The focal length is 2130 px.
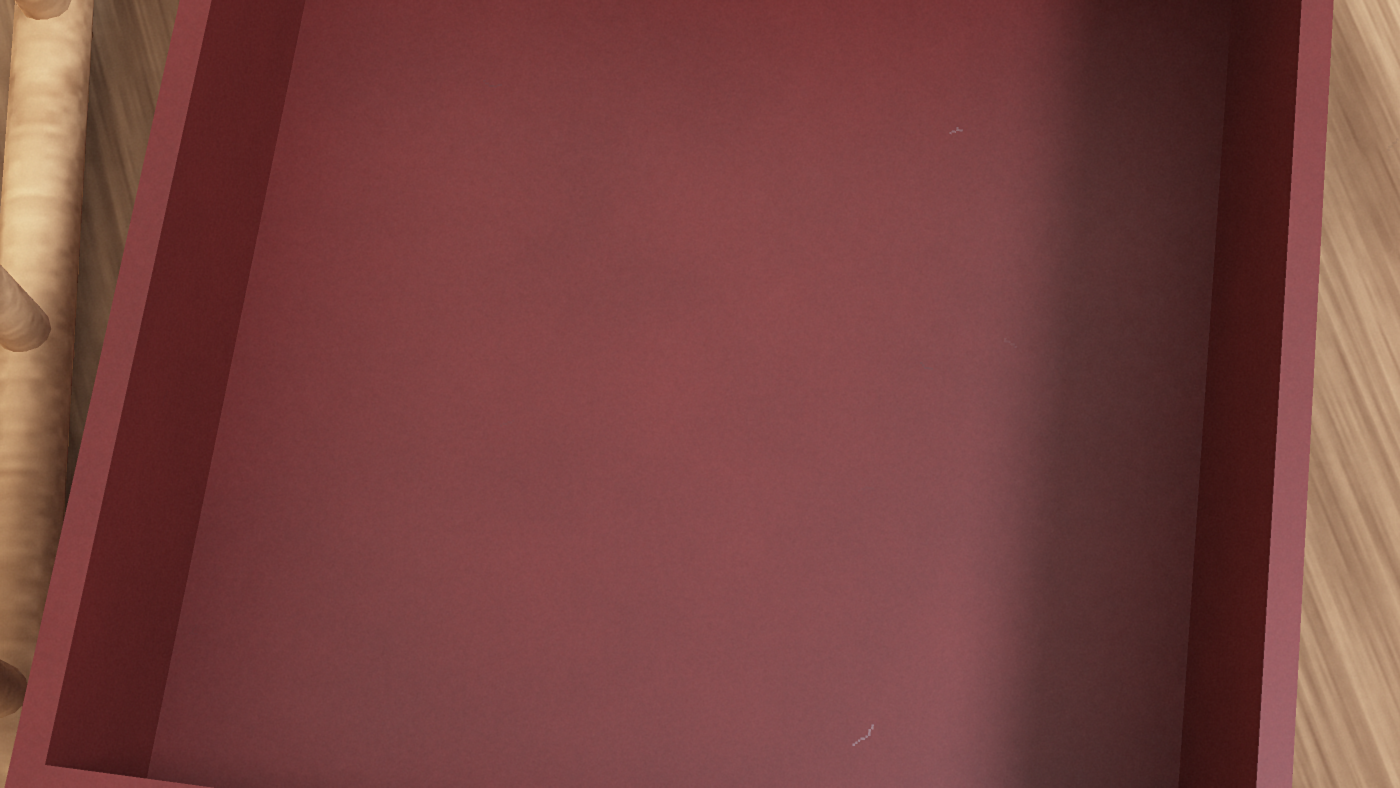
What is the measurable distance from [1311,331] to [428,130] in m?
0.130

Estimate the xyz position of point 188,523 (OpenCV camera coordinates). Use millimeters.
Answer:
(-70, 18, 291)

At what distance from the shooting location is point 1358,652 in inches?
11.55

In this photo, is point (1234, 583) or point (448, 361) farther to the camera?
point (448, 361)

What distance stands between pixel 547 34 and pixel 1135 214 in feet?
0.296

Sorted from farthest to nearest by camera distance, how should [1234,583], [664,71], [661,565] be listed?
[664,71], [661,565], [1234,583]

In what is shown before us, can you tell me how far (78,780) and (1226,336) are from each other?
159 millimetres

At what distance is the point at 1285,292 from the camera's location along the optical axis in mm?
259

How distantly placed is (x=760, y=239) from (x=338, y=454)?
67mm

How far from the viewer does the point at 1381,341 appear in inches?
12.05

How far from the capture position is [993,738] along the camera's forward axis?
0.287m

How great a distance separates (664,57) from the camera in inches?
12.44

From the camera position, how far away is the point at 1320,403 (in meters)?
0.304

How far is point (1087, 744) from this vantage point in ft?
0.941

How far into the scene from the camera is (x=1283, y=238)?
264mm

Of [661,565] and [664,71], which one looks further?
[664,71]

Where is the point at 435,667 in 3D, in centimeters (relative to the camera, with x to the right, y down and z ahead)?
(-3.6, 3.7, 29.0)

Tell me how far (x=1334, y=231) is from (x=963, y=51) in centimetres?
6.0

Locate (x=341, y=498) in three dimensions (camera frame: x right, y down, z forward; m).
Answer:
(-0.050, 0.015, 0.297)

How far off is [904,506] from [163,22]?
0.133m

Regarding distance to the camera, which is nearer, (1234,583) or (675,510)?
(1234,583)

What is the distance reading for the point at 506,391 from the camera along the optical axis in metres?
0.301

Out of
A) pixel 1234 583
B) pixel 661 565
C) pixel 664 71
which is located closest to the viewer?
pixel 1234 583
